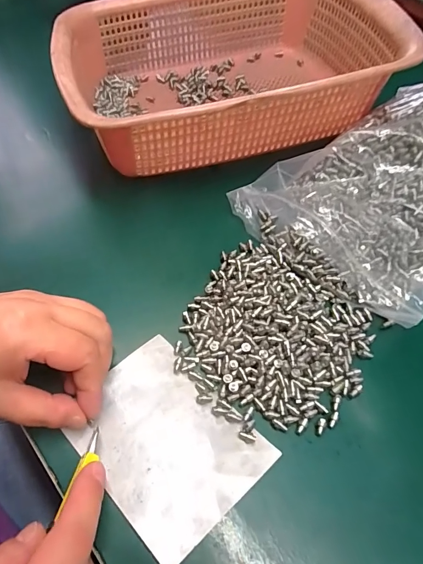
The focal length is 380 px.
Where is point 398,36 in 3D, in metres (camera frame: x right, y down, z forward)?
(0.150, -0.198, 0.368)

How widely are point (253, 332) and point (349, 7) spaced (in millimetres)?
351

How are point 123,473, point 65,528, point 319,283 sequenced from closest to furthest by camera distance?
point 65,528 < point 123,473 < point 319,283

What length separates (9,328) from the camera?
180mm

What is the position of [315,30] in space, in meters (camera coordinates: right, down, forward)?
(0.106, -0.266, 0.468)

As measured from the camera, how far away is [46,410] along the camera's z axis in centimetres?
19.7

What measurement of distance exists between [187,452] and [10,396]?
0.105 meters

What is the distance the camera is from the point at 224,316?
0.266m

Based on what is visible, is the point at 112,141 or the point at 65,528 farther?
the point at 112,141

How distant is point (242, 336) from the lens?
0.841 ft

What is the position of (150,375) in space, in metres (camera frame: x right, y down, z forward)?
(-0.042, 0.065, 0.241)

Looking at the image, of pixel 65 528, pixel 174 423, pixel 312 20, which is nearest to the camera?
pixel 65 528

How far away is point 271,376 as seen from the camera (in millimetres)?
243

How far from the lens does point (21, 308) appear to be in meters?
0.189

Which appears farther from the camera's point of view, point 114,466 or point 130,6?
point 130,6

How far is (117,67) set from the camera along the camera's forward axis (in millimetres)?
445

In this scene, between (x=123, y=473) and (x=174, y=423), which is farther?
(x=174, y=423)

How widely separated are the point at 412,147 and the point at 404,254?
3.48 inches

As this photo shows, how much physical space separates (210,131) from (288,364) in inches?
7.87

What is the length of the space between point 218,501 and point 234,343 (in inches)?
3.85

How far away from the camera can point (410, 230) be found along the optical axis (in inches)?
12.37

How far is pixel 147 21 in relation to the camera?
430mm
